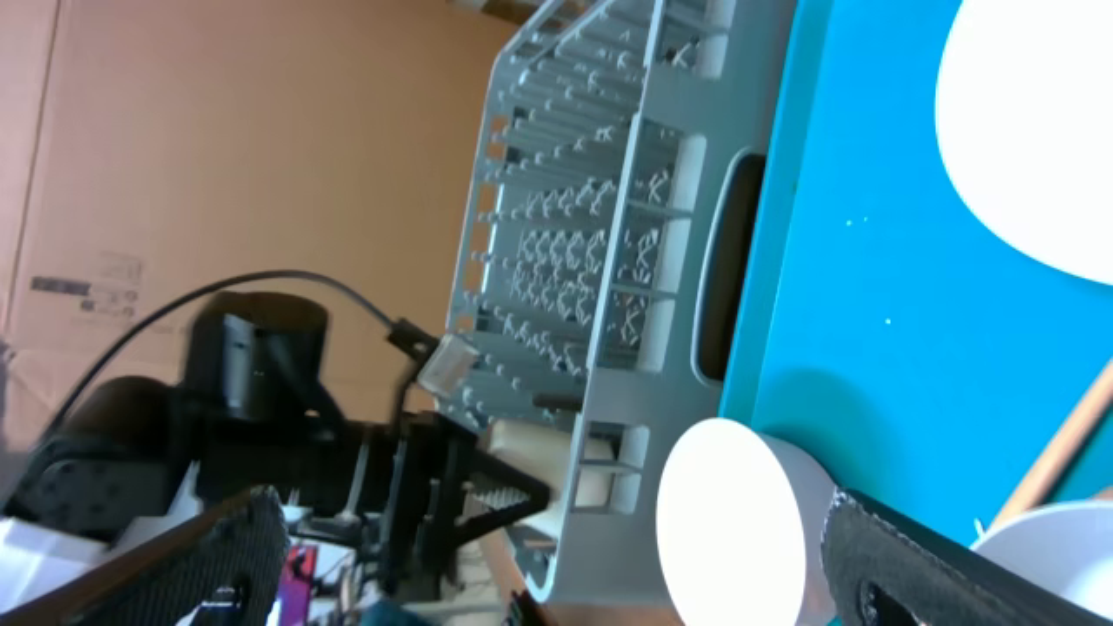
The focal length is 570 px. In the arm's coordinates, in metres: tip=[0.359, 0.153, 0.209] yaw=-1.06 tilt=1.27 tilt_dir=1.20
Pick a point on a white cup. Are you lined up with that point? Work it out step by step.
White cup: pixel (748, 492)
Where the gripper would land, going straight down: (1086, 532)
Error right in the picture ≈ -0.137 m
Error up in the picture ≈ 0.022 m
Picture right, in the arm's axes = (cos(yaw), sin(yaw)) = (cos(-1.06), sin(-1.06)) = (0.489, -0.872)
Picture up, in the arm's axes = (-sin(yaw), cos(yaw)) = (0.872, 0.489)
Move = error right × picture right + error up × picture up = -0.137 × (0.489, -0.872) + 0.022 × (0.872, 0.489) = (-0.048, 0.130) m
Goal = tip + move = (0.359, 0.153) + (-0.048, 0.130) = (0.311, 0.283) m
Length of the move = √((-0.048)² + 0.130²) = 0.139 m
Lined up (within 0.02 m)? 0.139 ≥ 0.02, so no
